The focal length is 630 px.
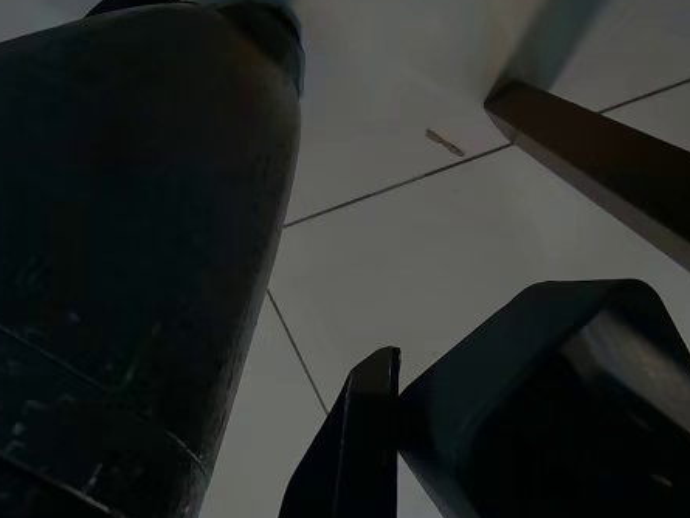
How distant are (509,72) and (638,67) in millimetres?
124

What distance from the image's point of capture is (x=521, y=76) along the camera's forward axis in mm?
573

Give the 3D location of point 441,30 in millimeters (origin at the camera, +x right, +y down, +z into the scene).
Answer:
(87, -205, 559)

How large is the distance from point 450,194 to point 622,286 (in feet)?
1.736

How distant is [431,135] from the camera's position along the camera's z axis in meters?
0.593

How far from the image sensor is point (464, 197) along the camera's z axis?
24.23 inches

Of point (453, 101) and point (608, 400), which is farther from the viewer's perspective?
point (453, 101)

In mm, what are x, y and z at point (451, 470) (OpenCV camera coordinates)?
(14, 28, 83)

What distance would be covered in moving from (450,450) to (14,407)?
0.061 metres

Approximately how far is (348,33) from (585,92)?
22.9 centimetres

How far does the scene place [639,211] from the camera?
12.23 inches

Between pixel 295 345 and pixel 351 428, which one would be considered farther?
pixel 295 345

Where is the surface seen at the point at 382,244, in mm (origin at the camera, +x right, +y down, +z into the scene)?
(38, -15, 629)

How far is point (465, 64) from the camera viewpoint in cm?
56.9

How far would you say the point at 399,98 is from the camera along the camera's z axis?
580mm

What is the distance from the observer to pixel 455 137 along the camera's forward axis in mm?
595

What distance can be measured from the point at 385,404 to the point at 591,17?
22.14 inches

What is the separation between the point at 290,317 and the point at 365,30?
28.6 centimetres

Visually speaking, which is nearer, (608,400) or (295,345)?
(608,400)

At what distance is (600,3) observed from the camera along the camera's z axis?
550 mm

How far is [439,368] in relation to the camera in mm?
101
